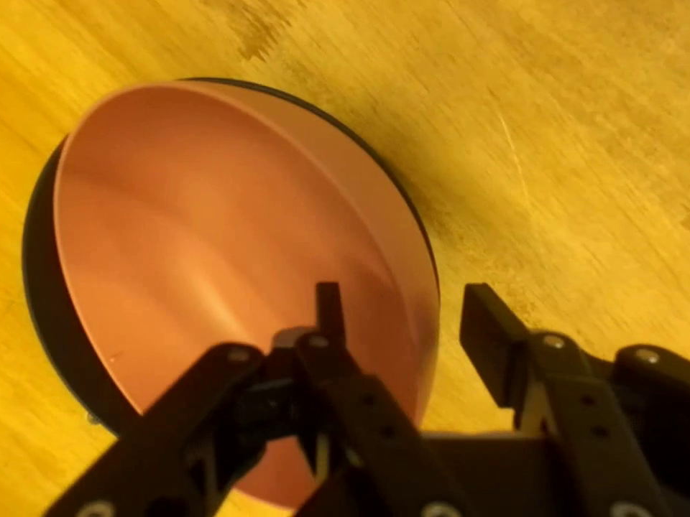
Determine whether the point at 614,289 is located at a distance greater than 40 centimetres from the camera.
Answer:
nope
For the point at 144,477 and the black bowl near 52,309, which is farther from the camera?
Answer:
black bowl near 52,309
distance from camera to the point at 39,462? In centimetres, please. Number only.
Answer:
34.4
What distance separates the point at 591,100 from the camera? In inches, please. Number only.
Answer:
9.7
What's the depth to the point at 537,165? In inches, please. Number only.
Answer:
10.2
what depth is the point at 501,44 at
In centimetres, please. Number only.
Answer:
24.4
